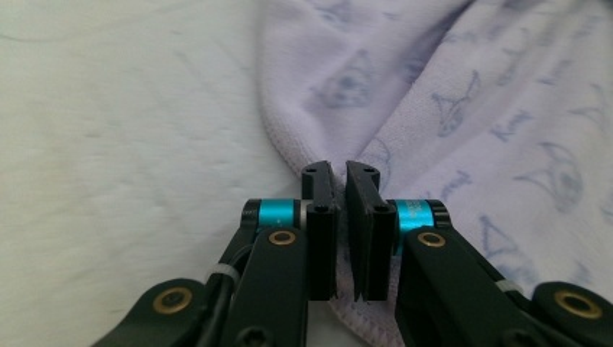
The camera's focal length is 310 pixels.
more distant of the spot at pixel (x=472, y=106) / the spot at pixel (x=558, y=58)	the spot at pixel (x=558, y=58)
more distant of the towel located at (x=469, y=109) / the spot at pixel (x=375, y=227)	the towel located at (x=469, y=109)
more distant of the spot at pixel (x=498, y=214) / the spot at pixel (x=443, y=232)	the spot at pixel (x=498, y=214)
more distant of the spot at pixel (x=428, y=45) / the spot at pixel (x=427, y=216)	the spot at pixel (x=428, y=45)
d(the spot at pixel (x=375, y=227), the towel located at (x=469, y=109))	10.2 centimeters
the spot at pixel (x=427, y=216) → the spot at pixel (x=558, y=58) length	17.4 centimeters
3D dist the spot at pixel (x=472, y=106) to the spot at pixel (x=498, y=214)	6.3 centimeters
